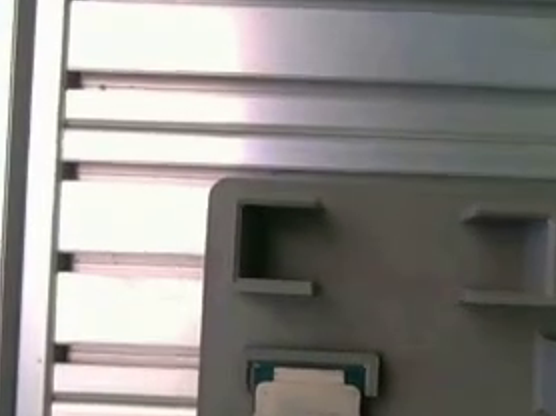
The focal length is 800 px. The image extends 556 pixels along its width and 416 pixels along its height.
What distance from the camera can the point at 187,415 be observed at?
343 millimetres

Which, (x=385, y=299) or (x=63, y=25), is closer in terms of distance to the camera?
(x=385, y=299)

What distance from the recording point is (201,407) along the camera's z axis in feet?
1.101

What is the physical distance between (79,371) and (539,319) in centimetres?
20.0

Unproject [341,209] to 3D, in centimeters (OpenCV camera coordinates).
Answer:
(2.7, 0.1, 34.0)

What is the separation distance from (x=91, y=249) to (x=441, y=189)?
6.10 inches

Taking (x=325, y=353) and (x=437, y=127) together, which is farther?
(x=437, y=127)

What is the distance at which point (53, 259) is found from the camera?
353mm

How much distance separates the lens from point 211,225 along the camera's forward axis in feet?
1.129

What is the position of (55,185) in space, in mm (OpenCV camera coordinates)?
(-97, -10, 355)

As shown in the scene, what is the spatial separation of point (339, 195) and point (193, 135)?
7.0cm

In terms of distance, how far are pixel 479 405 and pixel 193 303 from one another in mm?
130

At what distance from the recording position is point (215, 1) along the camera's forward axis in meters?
0.359

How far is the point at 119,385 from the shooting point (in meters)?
0.347

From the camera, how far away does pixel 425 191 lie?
33.8 centimetres

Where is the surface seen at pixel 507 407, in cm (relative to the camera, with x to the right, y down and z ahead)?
(9.7, 8.4, 32.7)

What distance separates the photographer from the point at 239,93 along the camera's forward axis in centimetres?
35.5

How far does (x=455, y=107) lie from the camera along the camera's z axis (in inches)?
13.65

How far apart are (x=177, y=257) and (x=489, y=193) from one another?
139mm

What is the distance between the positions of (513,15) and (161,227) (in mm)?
181

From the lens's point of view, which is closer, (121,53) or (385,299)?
(385,299)
